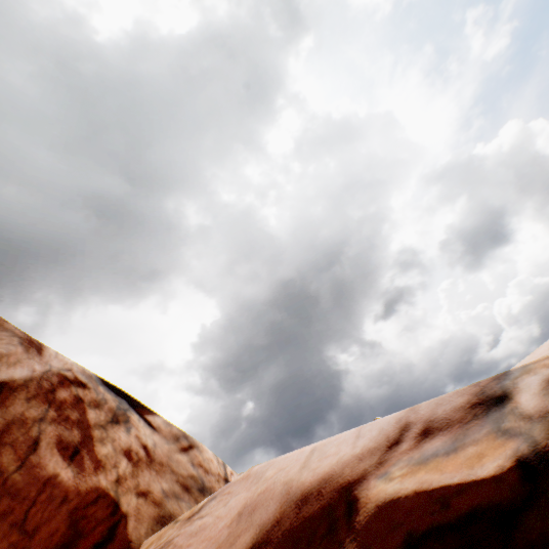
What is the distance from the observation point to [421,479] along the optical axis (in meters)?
2.71

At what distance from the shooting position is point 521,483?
2082mm

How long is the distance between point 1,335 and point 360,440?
6.47 meters

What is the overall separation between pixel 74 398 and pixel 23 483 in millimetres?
1732

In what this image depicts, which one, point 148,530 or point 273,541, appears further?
point 148,530

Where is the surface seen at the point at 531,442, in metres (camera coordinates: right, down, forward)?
(1.86, 1.22, 2.34)

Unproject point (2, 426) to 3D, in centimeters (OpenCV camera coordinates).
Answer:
(-416, 234, 510)

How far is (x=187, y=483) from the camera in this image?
7.22m

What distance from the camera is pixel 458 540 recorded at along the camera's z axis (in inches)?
78.7

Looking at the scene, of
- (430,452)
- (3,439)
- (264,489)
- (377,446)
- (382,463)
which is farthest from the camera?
(3,439)

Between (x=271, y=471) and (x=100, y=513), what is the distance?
2.89m

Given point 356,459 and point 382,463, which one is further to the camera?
point 356,459

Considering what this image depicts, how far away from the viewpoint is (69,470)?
5437mm

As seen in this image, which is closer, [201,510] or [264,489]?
[264,489]

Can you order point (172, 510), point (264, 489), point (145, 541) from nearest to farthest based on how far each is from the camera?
point (264, 489) → point (145, 541) → point (172, 510)

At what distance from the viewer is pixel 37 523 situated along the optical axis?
4.76m

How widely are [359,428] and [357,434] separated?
0.16 meters

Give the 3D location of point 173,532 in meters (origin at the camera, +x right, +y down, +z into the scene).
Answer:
(-1.57, 4.03, 5.14)

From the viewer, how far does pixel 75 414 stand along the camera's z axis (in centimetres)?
626

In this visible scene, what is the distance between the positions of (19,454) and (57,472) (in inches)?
25.5

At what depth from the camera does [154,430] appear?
25.2 feet

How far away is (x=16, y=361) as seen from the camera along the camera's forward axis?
5930 millimetres

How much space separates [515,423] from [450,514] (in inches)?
37.9
